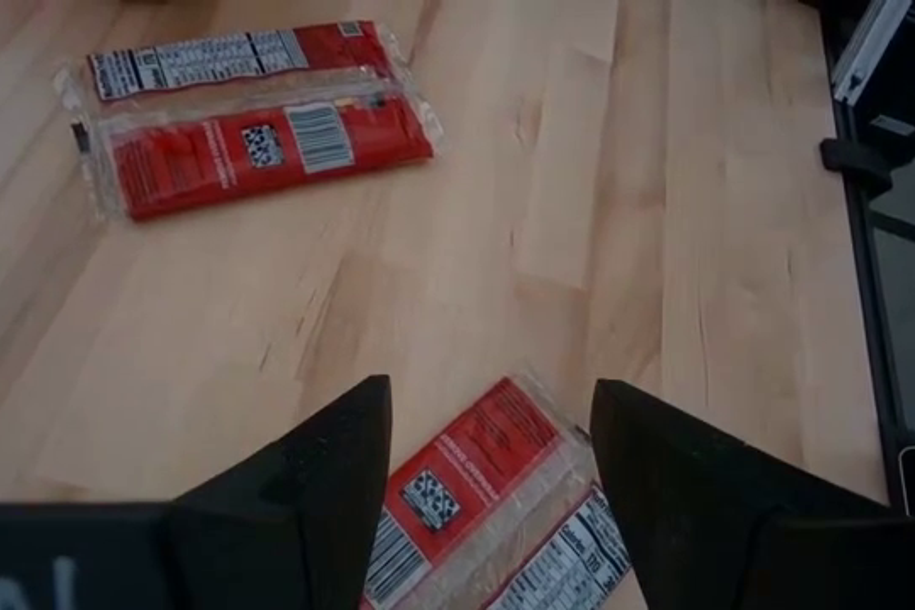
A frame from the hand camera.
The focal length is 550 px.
[request] How far forward is the barcode @ (322,143), measured from the fingertips along where the gripper points? Use a full sentence.
[reply] The barcode @ (322,143) lies ahead of the gripper tips, along the gripper axis, by 21.0 centimeters.
[request] What's the depth to the red popcorn bag @ (229,117)? Use a full sentence.
[reply] The range from the camera to the red popcorn bag @ (229,117) is 28.4 centimeters.
[request] Hand frame: the barcode @ (322,143)'s up/down offset from the tool axis? Use a full sentence.
[reply] In the eye-in-hand camera, the up/down gap between the gripper's aim and the barcode @ (322,143) is 3.9 centimeters up.
